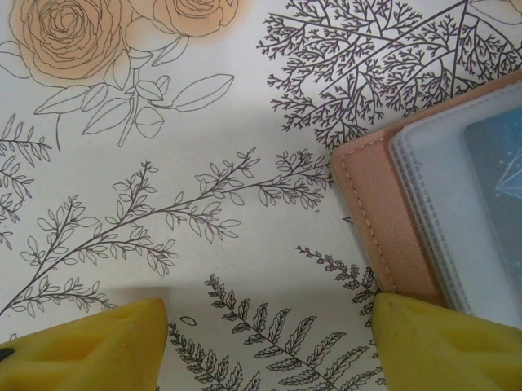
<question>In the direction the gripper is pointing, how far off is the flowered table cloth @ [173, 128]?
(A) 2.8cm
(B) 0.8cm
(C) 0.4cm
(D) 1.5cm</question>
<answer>(A)</answer>
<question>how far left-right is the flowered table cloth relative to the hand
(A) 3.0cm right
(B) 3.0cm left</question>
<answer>(B)</answer>
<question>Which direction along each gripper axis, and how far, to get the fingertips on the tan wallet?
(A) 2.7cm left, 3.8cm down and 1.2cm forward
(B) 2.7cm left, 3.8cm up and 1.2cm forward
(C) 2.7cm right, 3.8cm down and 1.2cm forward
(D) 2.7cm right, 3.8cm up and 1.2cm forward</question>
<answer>(D)</answer>
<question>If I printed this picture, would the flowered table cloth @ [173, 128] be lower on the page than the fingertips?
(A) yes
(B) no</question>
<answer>(B)</answer>
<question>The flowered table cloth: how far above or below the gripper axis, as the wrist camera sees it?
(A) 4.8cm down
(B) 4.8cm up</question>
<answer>(B)</answer>
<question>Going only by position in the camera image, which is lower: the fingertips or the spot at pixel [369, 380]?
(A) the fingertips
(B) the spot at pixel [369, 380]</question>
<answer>(B)</answer>
